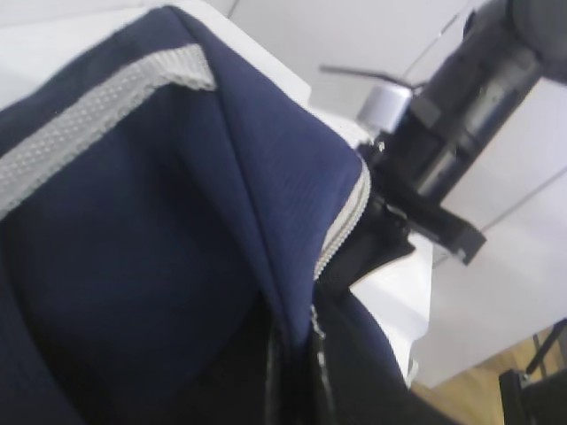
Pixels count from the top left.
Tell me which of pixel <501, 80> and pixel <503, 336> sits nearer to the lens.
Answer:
pixel <501, 80>
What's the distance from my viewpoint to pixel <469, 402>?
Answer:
approximately 160.6 cm
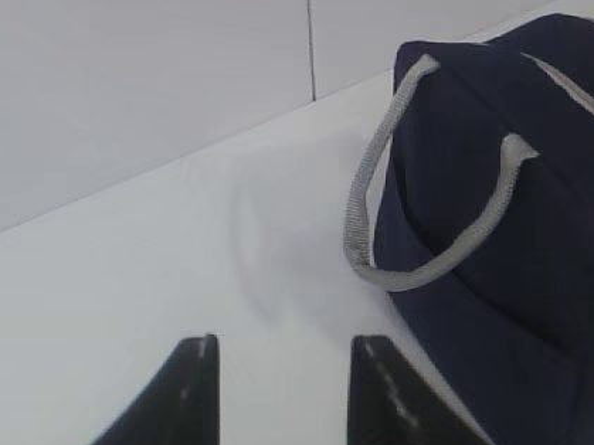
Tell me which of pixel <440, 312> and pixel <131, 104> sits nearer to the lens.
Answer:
pixel <440, 312>
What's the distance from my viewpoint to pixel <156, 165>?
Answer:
approximately 69.4 cm
